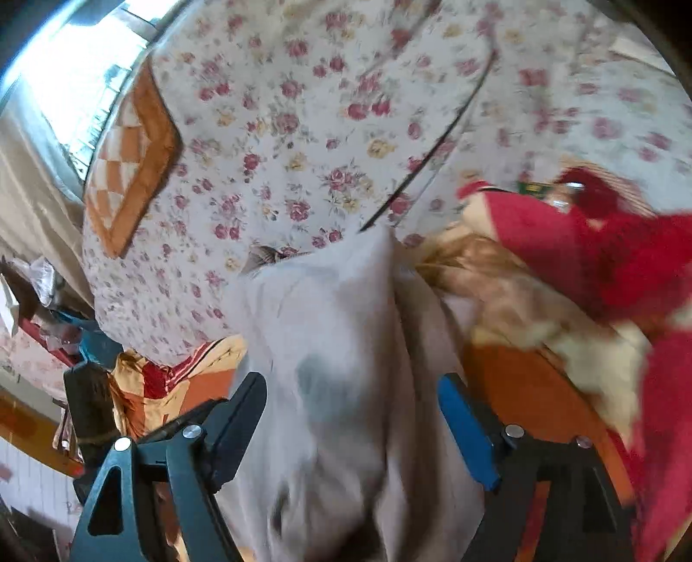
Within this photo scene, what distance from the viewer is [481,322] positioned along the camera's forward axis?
194 mm

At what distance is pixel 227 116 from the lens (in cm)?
27.0

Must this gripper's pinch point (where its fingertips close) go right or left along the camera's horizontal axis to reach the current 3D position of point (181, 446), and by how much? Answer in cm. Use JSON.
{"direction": "left", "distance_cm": 5.1}

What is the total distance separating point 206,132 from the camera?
0.283m

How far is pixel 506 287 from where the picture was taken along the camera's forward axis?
19.2cm

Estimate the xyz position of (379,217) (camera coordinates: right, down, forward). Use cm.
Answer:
(3.5, -9.8, 28.2)

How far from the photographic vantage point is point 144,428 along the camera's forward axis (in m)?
0.533

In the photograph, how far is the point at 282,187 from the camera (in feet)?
0.992

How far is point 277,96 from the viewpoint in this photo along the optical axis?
0.254 metres

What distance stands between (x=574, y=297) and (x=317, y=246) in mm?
278

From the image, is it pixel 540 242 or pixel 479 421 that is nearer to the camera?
pixel 479 421

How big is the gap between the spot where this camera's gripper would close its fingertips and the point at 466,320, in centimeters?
11.6

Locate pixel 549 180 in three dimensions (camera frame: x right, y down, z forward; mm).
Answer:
(201, -125, 188)

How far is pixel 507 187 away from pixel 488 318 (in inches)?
5.93

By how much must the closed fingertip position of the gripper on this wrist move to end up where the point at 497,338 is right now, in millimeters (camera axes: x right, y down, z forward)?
(111, -13, 49)

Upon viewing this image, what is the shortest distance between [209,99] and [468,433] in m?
0.442

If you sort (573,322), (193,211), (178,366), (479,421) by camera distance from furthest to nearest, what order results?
1. (178,366)
2. (193,211)
3. (573,322)
4. (479,421)

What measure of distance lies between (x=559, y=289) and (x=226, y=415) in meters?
0.220

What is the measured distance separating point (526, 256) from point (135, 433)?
0.905m

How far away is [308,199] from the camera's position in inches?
11.65

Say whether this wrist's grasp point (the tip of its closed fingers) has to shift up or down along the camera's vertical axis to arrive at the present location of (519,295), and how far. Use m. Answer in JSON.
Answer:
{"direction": "up", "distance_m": 0.045}

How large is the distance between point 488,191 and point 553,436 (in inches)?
8.06

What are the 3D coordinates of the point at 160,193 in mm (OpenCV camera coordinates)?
(-327, -198, 351)

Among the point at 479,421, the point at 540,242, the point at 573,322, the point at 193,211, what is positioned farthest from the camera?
the point at 193,211

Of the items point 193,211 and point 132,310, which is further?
point 132,310

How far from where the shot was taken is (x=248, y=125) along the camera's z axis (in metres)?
0.279

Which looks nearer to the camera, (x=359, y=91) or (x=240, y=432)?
(x=240, y=432)
